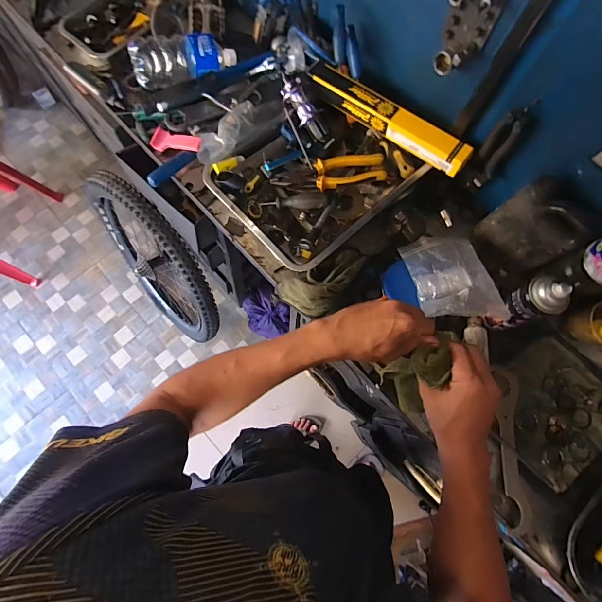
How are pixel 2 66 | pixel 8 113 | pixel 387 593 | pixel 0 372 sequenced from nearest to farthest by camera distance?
1. pixel 387 593
2. pixel 0 372
3. pixel 2 66
4. pixel 8 113

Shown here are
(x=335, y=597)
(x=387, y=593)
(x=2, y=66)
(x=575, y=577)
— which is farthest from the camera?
(x=2, y=66)

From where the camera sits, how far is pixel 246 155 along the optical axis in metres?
0.674

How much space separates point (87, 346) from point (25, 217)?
0.742 metres

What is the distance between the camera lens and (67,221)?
1.643 m

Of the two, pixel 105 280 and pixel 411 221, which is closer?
pixel 411 221

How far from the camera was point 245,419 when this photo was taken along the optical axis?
1362 millimetres

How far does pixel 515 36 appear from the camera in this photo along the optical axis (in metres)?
0.451

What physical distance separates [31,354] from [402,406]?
1.591 meters

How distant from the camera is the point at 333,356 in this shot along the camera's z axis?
1.289 feet

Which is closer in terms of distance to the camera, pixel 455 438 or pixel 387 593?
pixel 387 593

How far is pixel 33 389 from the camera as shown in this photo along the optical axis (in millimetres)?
1406

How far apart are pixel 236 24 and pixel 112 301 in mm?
1171

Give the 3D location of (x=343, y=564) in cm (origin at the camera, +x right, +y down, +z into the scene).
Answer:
(3.2, 20.0, 25.9)

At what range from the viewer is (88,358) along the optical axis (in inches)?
56.71

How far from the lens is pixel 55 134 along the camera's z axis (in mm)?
1767

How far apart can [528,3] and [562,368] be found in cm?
57.6

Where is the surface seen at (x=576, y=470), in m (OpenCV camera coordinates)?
(0.476, 0.293, 0.589)

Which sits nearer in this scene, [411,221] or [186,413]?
[186,413]

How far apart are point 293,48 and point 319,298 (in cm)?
57.4

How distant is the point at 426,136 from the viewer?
2.044 feet

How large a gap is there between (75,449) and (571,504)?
720 millimetres

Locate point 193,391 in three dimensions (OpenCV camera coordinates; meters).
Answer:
(-0.123, 0.104, 0.390)
